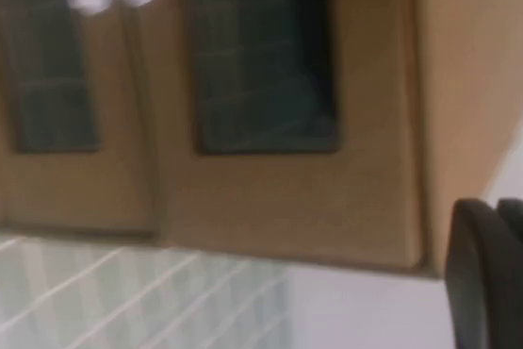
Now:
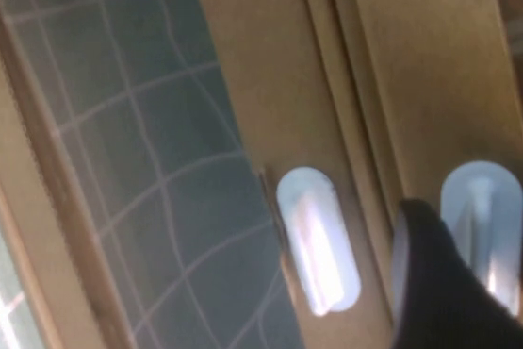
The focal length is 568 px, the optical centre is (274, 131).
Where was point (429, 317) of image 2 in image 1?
on the gripper
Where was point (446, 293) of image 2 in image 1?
on the gripper
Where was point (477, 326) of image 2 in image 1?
on the gripper
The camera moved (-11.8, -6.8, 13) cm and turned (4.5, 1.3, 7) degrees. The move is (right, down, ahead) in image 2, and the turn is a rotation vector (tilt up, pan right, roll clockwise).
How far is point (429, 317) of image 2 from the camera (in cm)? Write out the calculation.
Same point in image 1: it moves with the camera, so can't triangulate
Depth ≈ 7.2 cm
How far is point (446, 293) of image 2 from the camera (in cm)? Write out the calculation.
Same point in image 1: it moves with the camera, so can't triangulate
Depth ≈ 7.8 cm
